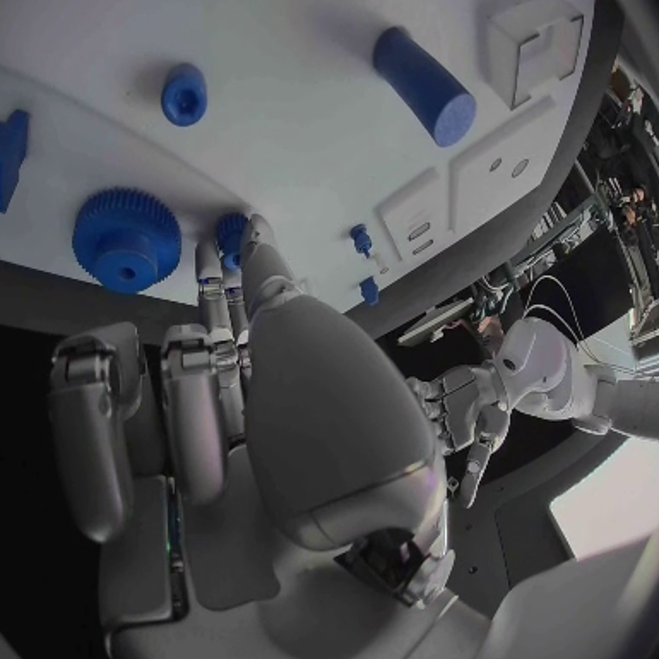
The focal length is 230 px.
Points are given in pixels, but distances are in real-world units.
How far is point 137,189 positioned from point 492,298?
1573 millimetres

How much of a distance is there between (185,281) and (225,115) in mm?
117

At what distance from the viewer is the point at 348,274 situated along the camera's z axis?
9.72 inches

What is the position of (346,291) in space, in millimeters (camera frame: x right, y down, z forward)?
(22, -38, 287)

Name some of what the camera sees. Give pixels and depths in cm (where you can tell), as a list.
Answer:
- blue block (4, 156)
- blue cylinder (423, 84): 5.1 cm
- blue gear (120, 240): 7.4 cm

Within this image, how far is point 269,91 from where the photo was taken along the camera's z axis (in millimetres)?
61

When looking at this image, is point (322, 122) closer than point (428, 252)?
Yes

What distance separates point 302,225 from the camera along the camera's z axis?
0.478ft

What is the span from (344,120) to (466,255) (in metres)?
0.377

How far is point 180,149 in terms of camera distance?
0.063 m

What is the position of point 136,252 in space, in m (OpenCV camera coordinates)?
(-0.091, -0.028, 0.080)

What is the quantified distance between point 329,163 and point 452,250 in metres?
0.288

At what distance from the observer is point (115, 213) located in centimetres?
6.7

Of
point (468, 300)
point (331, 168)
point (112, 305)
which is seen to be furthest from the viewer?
point (468, 300)

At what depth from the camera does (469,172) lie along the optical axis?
0.149 m

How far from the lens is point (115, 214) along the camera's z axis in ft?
0.220

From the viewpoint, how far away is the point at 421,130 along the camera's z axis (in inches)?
4.33
